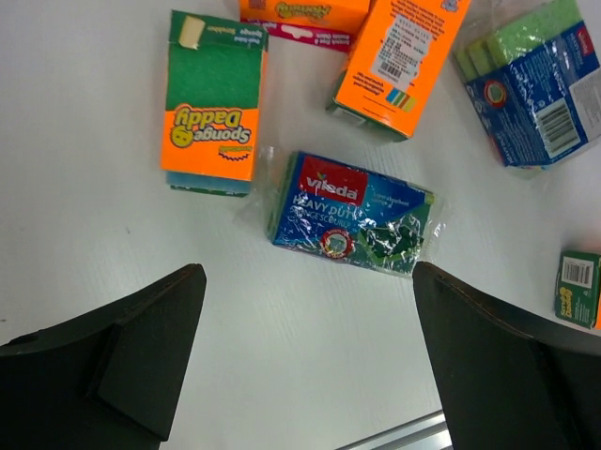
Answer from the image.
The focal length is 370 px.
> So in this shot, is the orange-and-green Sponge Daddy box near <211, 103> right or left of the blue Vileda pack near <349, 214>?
left
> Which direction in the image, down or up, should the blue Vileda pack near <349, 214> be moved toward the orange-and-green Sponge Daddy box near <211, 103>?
up
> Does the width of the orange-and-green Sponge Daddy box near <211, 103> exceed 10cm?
No
